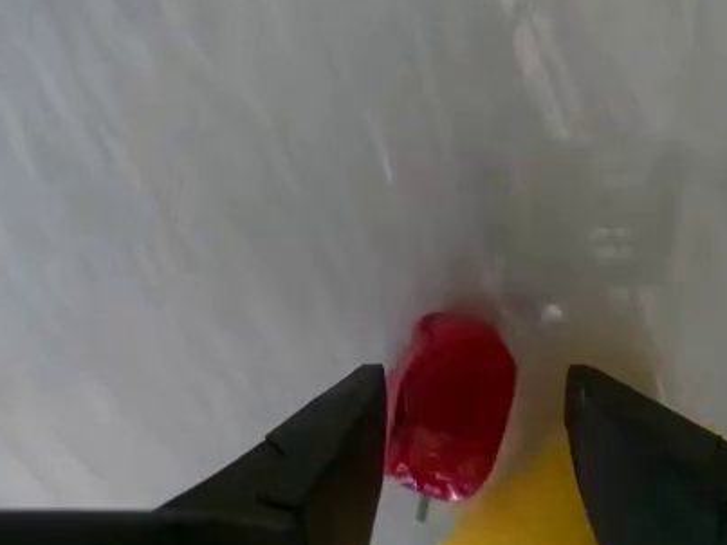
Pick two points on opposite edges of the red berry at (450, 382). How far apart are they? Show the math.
Physical size ≈ 3.9 cm
Endpoints: (425, 497), (467, 310)
Size in pixels = √((467 - 425)² + (497 - 310)²) = 192 px
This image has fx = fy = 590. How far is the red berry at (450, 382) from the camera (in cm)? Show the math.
Distance = focal length × physical size / size in pixels = 590 × 3.9 / 192 = 12.0 cm
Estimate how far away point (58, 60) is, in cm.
11.0
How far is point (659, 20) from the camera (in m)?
0.110
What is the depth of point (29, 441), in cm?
14.0
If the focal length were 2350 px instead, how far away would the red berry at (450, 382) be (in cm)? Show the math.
Distance = focal length × physical size / size in pixels = 2350 × 3.9 / 192 = 47.7 cm
